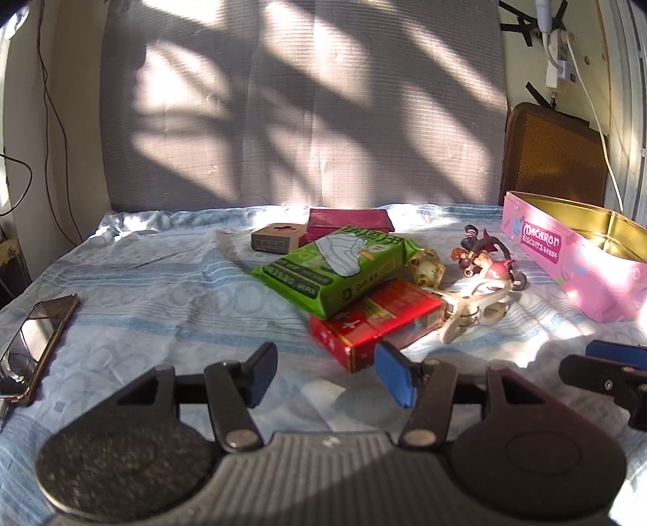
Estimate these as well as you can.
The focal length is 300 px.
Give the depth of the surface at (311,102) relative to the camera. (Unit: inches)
About 17.0 in
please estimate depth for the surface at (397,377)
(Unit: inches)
About 4.3 in
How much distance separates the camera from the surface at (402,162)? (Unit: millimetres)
About 488 mm
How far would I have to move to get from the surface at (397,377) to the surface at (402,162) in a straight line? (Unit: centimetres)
About 46.0 cm
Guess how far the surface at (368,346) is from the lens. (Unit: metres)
About 0.188 m
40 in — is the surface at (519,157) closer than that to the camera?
Yes
